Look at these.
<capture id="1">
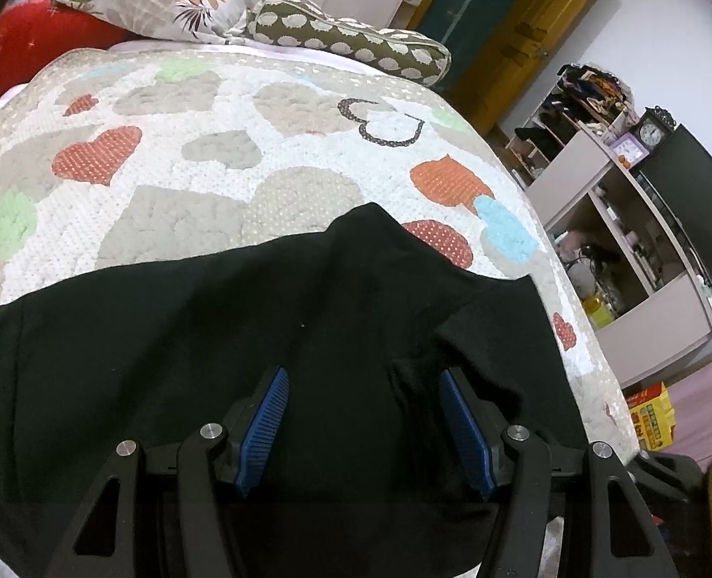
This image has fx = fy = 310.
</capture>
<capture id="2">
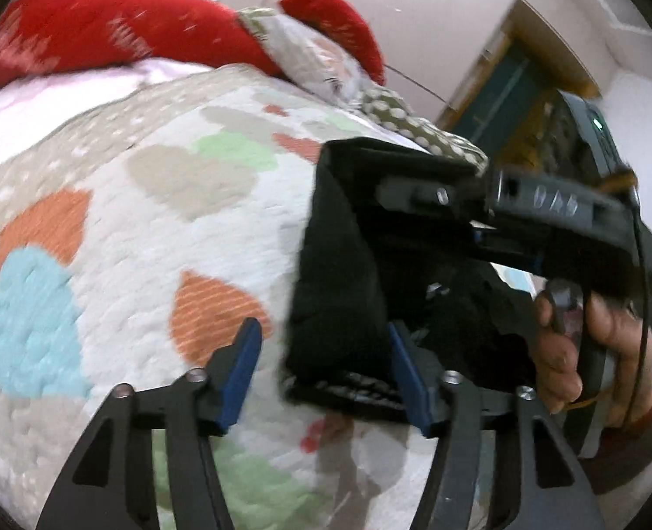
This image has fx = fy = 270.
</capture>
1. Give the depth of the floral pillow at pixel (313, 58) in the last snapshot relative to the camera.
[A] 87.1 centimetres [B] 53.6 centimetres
B
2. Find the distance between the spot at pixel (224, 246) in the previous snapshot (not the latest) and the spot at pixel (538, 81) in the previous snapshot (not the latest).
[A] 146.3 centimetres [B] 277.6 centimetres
B
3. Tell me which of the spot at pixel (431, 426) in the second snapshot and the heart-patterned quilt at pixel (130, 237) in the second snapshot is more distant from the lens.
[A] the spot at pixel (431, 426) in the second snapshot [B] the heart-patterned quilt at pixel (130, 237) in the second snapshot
B
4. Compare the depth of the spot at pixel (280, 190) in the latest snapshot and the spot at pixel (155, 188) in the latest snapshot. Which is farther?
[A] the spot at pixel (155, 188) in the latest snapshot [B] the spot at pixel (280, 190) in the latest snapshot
B
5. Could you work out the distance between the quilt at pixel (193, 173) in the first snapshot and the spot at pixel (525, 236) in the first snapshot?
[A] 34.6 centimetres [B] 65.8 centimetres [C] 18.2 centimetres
A
